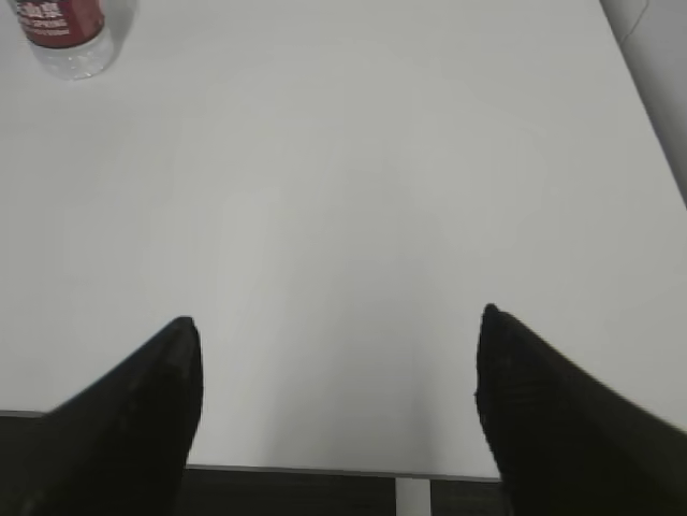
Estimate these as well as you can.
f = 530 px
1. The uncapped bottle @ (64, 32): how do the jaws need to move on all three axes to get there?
The fingertips will meet the uncapped bottle @ (64, 32) after a gripper-frame move of 21.5 cm left, 4.7 cm up and 36.4 cm forward.
